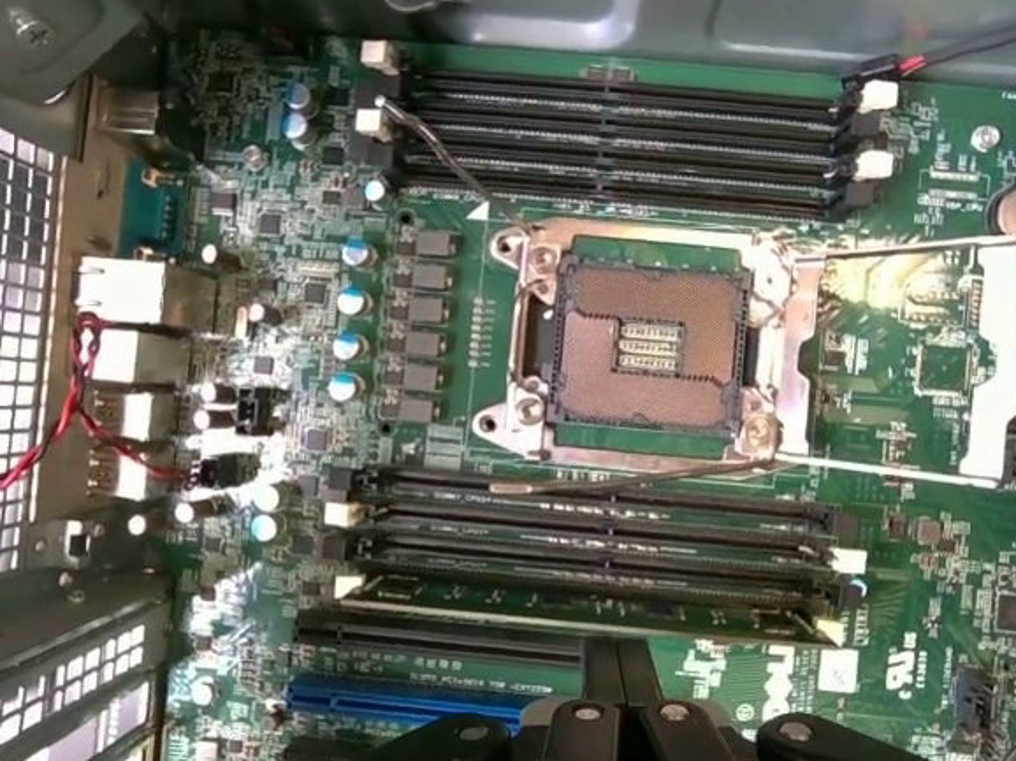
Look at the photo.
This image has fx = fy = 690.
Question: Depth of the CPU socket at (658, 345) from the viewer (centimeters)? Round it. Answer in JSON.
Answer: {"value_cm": 22}

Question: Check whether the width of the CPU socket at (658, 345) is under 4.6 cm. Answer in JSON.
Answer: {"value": false}

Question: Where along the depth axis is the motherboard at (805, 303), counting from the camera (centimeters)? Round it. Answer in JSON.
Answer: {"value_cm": 20}

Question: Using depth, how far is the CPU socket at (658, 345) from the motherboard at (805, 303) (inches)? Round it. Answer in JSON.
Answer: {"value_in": 2}

